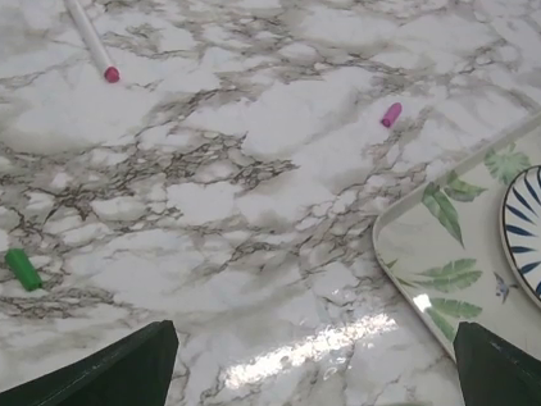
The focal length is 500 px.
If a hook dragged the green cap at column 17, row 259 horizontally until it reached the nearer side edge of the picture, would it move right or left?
left
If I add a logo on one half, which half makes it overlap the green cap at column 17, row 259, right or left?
left
